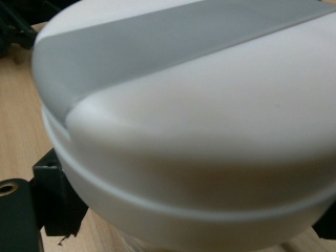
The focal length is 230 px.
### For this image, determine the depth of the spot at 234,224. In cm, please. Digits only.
5.2

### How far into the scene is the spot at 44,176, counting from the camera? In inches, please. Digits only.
2.8

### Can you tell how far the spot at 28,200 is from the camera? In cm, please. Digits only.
6.2

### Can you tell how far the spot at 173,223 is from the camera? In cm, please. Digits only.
5.3

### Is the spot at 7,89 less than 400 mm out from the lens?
Yes

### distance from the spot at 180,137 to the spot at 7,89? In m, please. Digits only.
0.261

